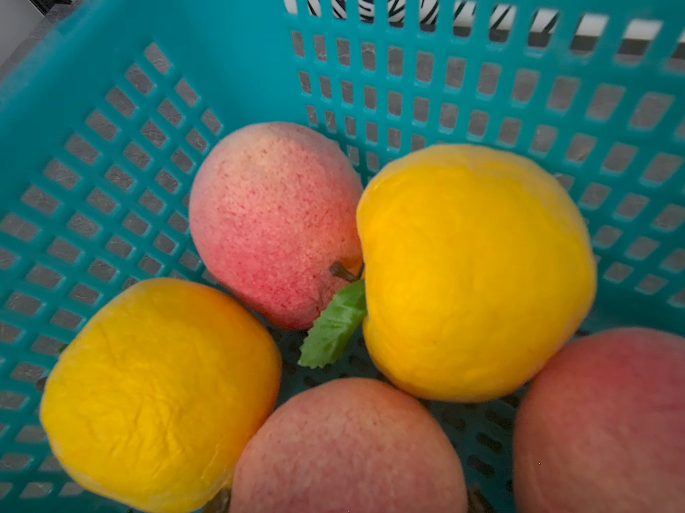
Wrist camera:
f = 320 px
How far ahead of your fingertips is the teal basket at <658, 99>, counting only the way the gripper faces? 3.6 centimeters
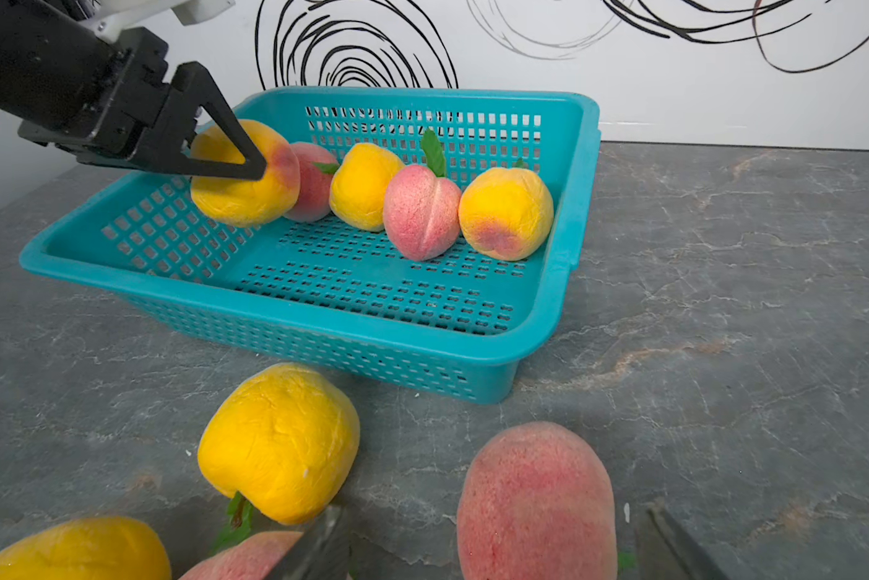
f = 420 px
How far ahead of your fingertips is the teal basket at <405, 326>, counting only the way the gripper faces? 9.6 centimeters
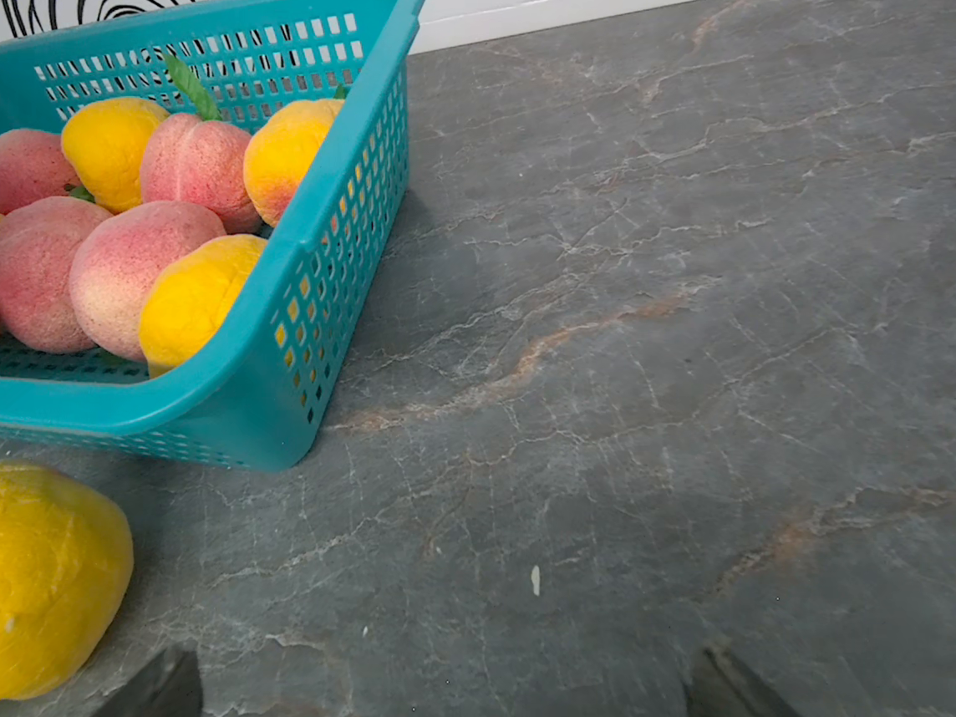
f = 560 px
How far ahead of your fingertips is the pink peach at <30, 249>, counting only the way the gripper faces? 20.2 centimeters
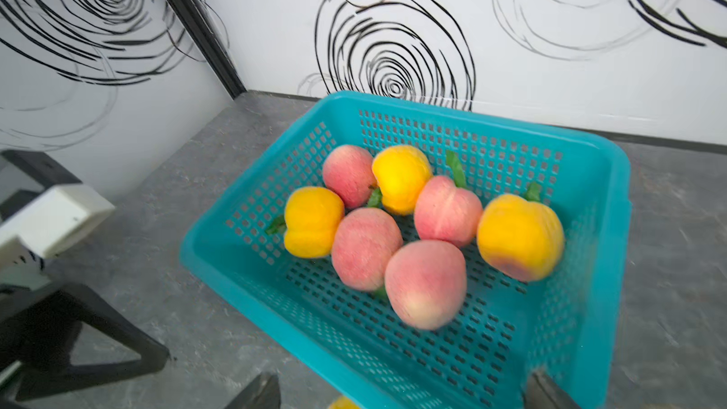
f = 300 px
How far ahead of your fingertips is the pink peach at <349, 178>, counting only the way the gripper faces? 26.4 centimeters
